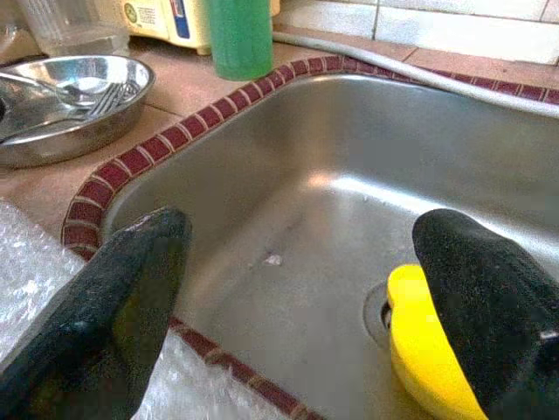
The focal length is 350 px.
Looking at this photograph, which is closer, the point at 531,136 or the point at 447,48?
the point at 531,136

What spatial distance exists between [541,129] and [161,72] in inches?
14.05

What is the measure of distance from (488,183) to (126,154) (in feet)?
1.09

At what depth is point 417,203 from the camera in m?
0.40

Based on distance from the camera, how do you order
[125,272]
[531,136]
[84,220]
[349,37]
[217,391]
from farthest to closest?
[349,37] → [531,136] → [84,220] → [217,391] → [125,272]

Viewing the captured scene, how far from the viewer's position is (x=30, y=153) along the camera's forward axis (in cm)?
21.8

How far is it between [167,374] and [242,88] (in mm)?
272

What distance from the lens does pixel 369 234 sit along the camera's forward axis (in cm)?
38.5

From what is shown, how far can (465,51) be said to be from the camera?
37.1cm

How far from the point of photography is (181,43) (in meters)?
0.36

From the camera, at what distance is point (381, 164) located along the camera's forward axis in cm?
40.4

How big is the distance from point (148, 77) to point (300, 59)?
0.18m

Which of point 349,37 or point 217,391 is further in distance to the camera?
point 349,37

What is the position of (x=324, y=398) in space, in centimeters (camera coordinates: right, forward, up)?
(3.6, 27.2, -15.0)

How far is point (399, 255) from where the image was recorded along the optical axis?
0.36 metres

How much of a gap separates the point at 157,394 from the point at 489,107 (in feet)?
1.10

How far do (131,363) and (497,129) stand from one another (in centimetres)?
35.1

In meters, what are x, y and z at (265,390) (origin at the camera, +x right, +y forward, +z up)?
(-0.004, 0.105, -0.056)

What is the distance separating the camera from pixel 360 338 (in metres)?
0.31

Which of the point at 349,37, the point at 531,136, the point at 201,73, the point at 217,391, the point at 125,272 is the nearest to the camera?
the point at 125,272

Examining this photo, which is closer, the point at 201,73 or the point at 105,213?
the point at 105,213

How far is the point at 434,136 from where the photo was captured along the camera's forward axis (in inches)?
13.80

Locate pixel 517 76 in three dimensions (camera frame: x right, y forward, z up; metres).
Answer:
(0.226, 0.327, 0.122)
